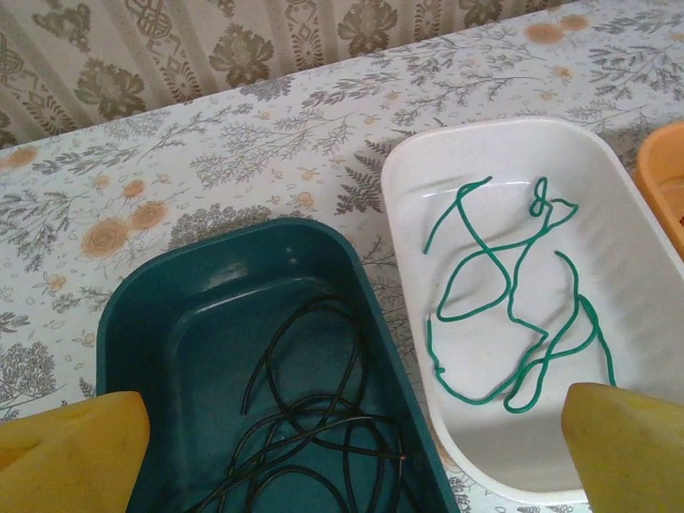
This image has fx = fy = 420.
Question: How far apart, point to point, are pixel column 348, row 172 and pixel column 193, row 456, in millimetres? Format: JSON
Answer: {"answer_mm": 255}

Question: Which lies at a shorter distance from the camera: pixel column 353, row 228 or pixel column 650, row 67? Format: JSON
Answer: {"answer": "pixel column 353, row 228"}

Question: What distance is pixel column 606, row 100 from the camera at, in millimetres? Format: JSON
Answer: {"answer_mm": 400}

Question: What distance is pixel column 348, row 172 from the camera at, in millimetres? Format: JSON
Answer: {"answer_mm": 379}

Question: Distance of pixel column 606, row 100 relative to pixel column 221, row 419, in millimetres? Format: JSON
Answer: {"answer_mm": 443}

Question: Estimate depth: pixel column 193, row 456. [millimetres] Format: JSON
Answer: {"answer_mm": 266}

